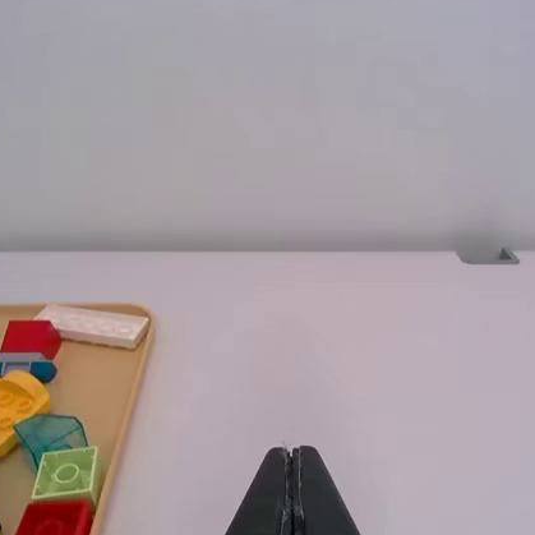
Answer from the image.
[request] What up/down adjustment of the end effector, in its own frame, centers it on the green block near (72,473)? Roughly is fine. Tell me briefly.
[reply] You'd move 146 millimetres down.
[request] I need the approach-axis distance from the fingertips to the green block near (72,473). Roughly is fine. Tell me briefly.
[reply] 143 millimetres in the pointing direction.
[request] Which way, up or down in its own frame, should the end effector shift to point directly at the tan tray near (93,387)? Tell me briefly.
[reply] It's down in the gripper's frame.
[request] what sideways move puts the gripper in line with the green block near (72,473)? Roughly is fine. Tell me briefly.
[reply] 124 millimetres left, approximately.
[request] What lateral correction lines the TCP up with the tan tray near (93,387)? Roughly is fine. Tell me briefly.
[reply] About 145 millimetres left.
